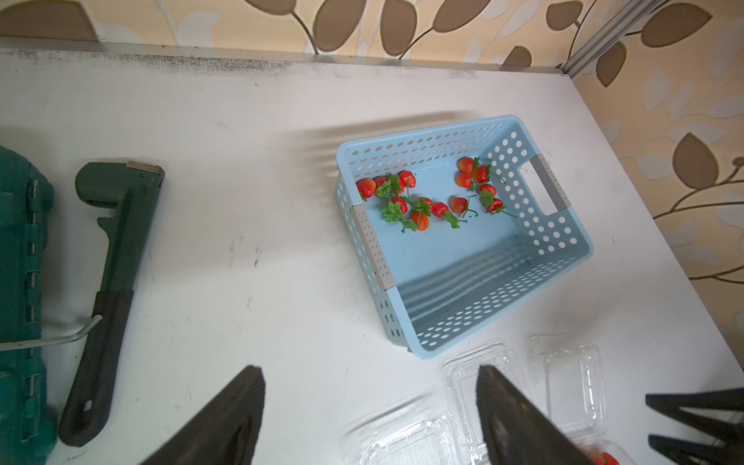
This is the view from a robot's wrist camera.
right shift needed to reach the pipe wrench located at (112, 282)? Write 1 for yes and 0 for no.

0

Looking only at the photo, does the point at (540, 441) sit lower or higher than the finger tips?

In the photo, the point at (540, 441) appears lower than the finger tips.

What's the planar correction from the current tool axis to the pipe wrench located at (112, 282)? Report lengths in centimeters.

In the gripper frame, pointing the fingers straight at the pipe wrench located at (112, 282) calls for a shift of 22.7 centimetres left and 5.3 centimetres down.

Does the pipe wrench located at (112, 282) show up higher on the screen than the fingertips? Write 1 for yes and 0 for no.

1.

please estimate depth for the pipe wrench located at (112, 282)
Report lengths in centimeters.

The pipe wrench located at (112, 282) sits about 22.7 centimetres away.

